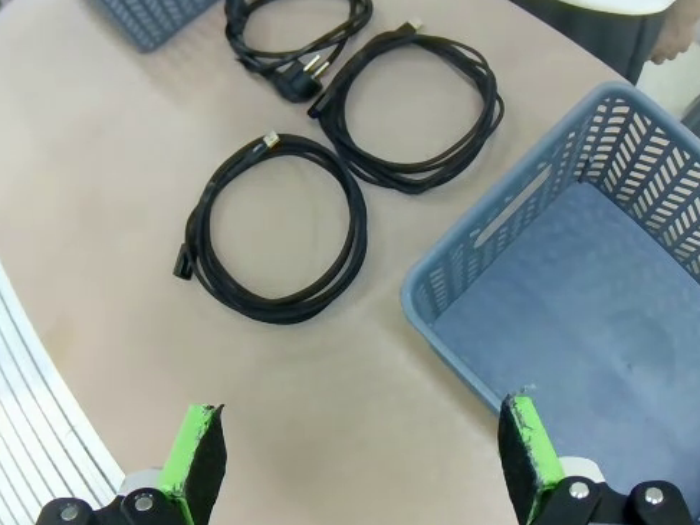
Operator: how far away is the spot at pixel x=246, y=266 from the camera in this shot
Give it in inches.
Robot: 17.6 inches
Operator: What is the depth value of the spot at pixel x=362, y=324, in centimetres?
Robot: 41.6 centimetres
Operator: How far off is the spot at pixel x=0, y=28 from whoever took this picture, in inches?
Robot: 25.3 inches
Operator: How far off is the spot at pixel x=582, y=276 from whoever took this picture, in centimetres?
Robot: 39.7 centimetres
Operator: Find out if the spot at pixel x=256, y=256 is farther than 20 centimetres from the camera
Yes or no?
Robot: yes
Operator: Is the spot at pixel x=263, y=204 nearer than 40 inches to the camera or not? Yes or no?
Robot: yes
